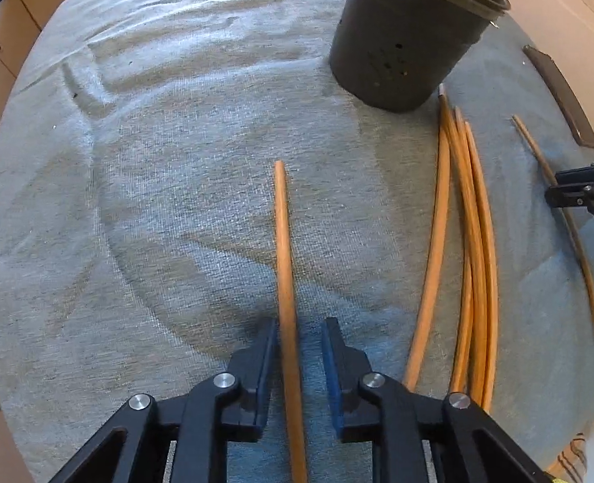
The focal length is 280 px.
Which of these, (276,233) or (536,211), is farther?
(536,211)

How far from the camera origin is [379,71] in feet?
0.428

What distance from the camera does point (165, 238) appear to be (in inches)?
5.06

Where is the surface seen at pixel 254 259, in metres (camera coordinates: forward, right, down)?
(0.131, -0.020, 0.008)

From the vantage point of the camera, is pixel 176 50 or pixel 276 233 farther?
pixel 176 50

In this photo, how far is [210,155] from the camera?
0.140m

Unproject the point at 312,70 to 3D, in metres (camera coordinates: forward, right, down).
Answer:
(0.160, 0.010, -0.113)

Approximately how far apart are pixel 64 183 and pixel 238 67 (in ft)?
0.438

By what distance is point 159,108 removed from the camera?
14.4 centimetres

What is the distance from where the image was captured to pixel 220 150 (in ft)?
0.464

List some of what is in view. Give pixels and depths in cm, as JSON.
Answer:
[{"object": "straight sticks", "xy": [472, 240], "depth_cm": 14.3}, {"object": "blue-grey cloth", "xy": [193, 188], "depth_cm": 13.6}, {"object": "cup", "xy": [407, 36], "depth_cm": 10.1}, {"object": "tabletop", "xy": [165, 177], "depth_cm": 13.5}]

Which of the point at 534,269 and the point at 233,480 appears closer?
the point at 233,480

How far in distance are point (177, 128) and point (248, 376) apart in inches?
5.31

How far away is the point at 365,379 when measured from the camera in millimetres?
74

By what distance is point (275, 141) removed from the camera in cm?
14.6

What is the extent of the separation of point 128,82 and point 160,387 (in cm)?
19.2

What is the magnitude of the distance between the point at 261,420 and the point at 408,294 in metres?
0.100

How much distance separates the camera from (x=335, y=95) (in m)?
0.157
